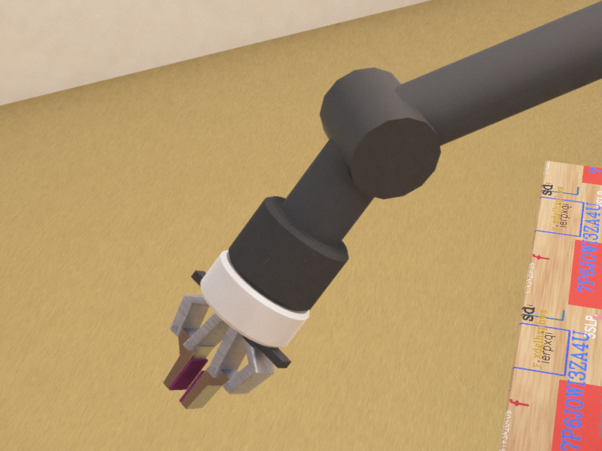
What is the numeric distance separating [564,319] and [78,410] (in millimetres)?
1250

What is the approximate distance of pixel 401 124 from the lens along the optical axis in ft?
2.179

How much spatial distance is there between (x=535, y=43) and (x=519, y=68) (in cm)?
1.7

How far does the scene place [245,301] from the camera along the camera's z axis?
69.8 centimetres

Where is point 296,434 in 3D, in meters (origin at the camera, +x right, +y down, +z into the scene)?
(-0.009, 0.370, 2.098)

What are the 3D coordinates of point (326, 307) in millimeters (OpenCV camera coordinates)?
(50, 164, 2371)

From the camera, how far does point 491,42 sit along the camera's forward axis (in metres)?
3.253

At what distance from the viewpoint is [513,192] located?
2.683 meters

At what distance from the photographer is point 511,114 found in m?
0.696

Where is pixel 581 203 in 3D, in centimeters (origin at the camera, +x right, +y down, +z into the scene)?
(29.6, -2.3, 125.7)

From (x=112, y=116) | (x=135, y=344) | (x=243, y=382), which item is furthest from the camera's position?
(x=112, y=116)

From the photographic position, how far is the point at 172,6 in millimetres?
3081

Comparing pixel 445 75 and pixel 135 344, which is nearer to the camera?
pixel 445 75

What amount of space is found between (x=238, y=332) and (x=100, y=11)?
2.412m

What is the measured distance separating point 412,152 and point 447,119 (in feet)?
0.092

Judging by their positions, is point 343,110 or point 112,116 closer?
point 343,110

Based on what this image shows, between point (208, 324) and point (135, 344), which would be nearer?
point (208, 324)

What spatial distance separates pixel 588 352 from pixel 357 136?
1.619ft

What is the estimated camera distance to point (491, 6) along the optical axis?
134.96 inches

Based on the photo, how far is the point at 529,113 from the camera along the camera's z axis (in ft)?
9.701

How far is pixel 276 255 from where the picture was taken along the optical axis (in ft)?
2.271

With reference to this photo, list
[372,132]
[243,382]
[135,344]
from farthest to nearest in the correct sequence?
[135,344], [243,382], [372,132]

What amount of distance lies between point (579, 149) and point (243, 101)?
2.754 feet
